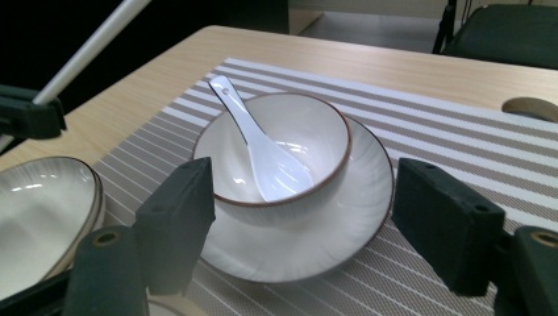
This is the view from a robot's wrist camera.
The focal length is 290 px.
Given point (259, 213) and point (259, 289), return the one closer to the camera. Answer in a sentence. Of point (259, 289) and point (259, 213), the one nearer the lens is point (259, 213).
Say which is nearer to the lens: point (284, 170) or point (340, 170). Answer in a sentence. In the comparison between point (284, 170) and point (340, 170), the closer to the camera is point (340, 170).
Estimate how far from the lens point (362, 236) is. Measure in centimeters. A rough figure will do. Answer in a sentence. The z-distance from the camera to point (362, 236) is 20 centimeters.
depth of point (534, 137) relative to point (266, 212), how much more
Measure in centimeters. A rough figure will do. Answer in a sentence. Measured from the camera, point (534, 137) sits behind point (266, 212) by 9 centimeters.
Estimate how far point (340, 170) lies from point (534, 137) in the physical scene. Measure in centimeters. A rough figure will do. Answer in a sentence. From point (534, 137) to point (340, 170) it is 21 centimeters.
